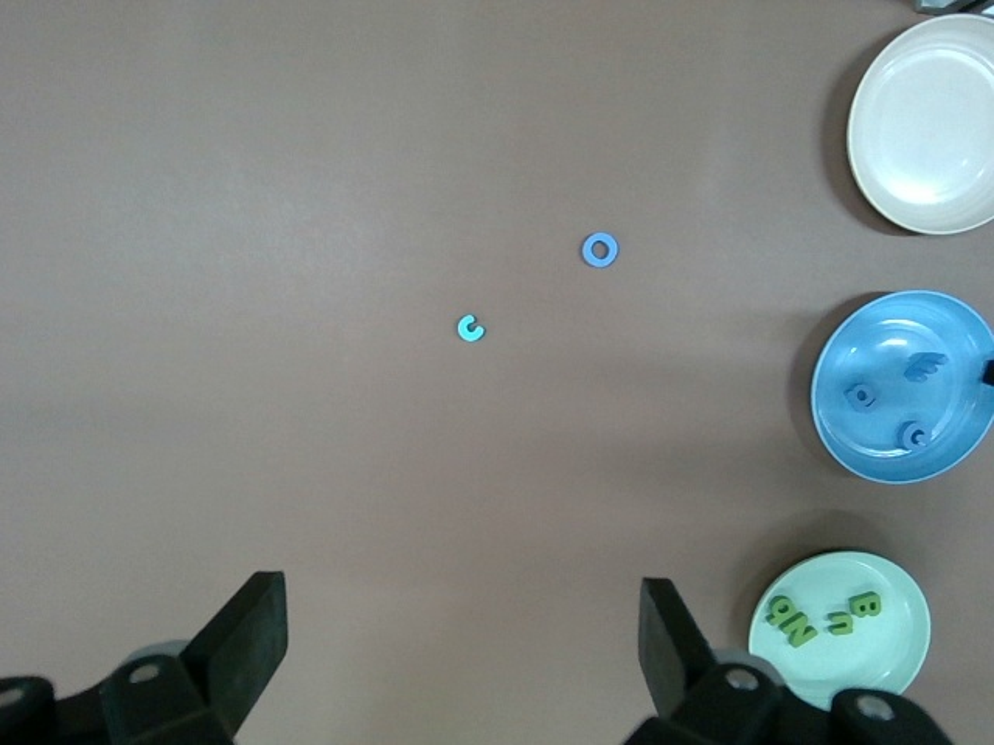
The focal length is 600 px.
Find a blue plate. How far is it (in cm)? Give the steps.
Pixel: (903, 399)
Opposite edges: (902, 292), (902, 483)
Span in the image = 483 - 292 = 191 px
True span: about 19.7 cm
Distance from the camera = focal length * true span / span in the image = 600 * 19.7 / 191 = 61.9 cm
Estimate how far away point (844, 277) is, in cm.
60.9
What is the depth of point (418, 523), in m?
0.627
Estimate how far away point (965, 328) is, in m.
0.603
